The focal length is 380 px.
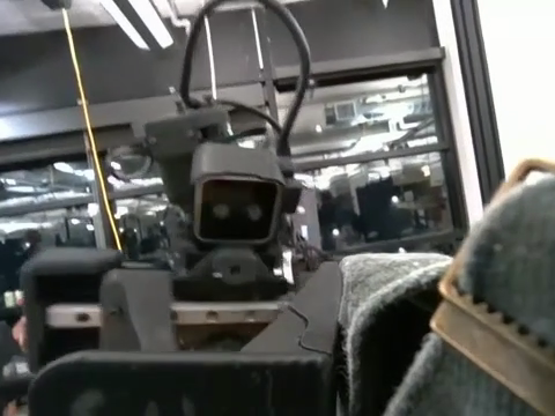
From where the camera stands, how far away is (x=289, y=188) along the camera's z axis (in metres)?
0.217

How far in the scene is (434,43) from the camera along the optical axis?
9.970 ft

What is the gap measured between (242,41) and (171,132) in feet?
10.988

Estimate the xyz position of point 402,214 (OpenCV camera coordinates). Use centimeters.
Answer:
(115.0, 5.9, 334.7)

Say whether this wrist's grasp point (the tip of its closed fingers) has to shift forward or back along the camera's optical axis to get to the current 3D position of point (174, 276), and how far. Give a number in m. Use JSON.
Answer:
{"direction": "forward", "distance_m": 0.093}

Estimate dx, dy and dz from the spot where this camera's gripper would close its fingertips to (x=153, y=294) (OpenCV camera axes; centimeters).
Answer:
(-7.8, 2.1, 7.5)

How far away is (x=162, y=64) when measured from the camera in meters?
3.227

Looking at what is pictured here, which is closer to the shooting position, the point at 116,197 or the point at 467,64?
the point at 467,64

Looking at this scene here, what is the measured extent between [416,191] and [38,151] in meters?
3.226

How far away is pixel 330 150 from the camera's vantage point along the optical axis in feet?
10.982

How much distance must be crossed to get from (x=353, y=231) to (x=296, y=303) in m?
3.363

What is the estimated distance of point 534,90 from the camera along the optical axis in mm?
2746

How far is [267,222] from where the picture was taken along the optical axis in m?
0.221

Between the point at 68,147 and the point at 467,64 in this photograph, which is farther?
the point at 68,147

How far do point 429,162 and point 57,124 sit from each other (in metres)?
3.177

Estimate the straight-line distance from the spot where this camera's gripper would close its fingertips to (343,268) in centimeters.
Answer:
1.5

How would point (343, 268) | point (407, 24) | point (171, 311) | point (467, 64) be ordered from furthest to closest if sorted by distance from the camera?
1. point (407, 24)
2. point (467, 64)
3. point (171, 311)
4. point (343, 268)

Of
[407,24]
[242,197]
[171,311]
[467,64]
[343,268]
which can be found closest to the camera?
[343,268]

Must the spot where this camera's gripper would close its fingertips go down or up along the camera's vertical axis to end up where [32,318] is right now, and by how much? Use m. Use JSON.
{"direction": "down", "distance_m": 0.034}

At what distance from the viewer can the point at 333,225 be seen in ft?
11.046

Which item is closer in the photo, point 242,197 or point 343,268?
point 343,268

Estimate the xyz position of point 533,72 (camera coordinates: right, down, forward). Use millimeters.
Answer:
(1970, -1048, 2714)

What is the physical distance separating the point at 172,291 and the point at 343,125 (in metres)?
3.291

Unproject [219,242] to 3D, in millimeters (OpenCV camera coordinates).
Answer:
(-33, 20, 219)

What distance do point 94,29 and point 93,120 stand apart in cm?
76.8

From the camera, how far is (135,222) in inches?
130.58

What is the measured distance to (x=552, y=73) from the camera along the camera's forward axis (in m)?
2.568
